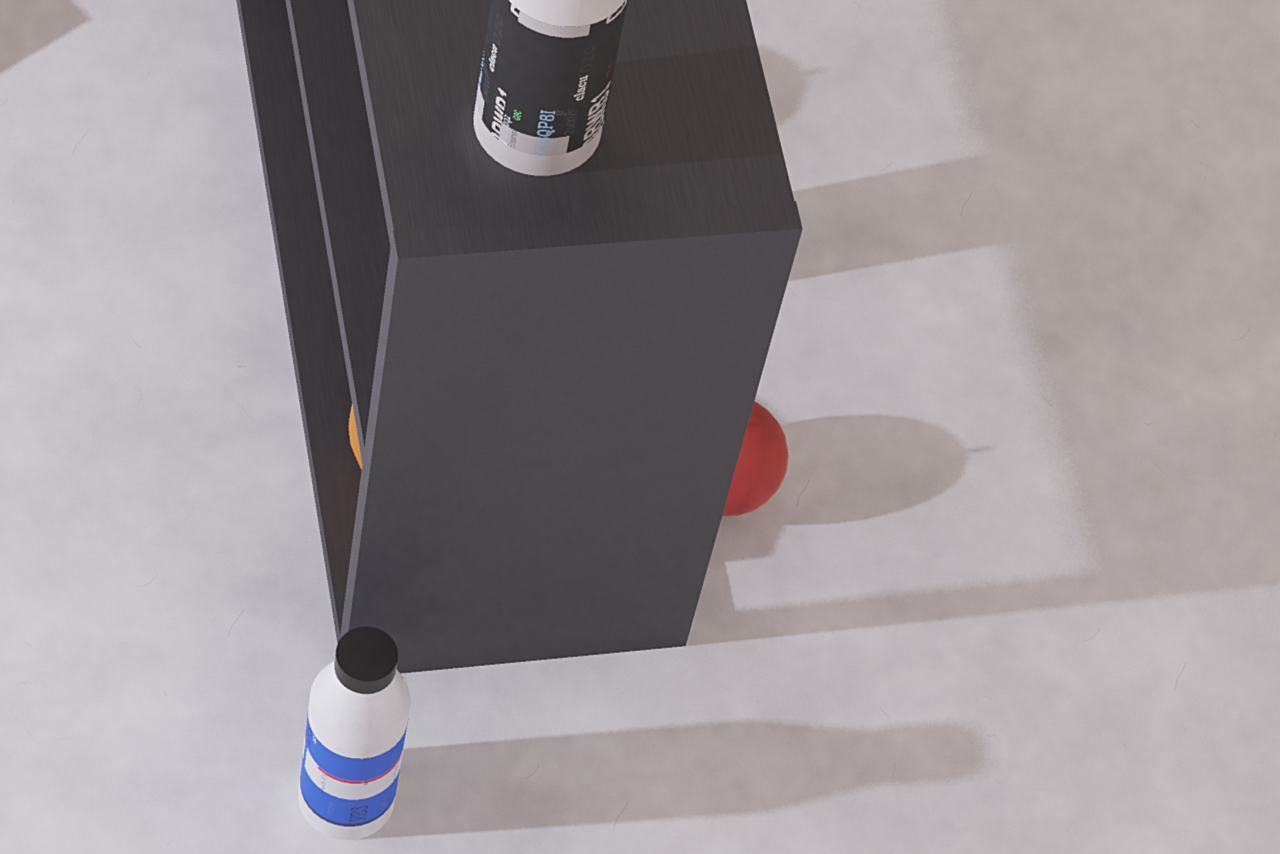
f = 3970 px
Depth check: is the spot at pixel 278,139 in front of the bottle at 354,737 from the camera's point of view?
No.
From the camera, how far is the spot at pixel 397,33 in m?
From the viewpoint of this photo, the spot at pixel 397,33 is 1.80 m away.
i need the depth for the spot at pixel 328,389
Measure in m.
The spot at pixel 328,389 sits 2.13 m from the camera.
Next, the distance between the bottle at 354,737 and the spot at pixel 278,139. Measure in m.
The direct distance between the bottle at 354,737 and the spot at pixel 278,139 works out to 0.44 m.
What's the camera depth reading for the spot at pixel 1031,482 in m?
The z-distance from the camera to the spot at pixel 1031,482 is 2.18 m.
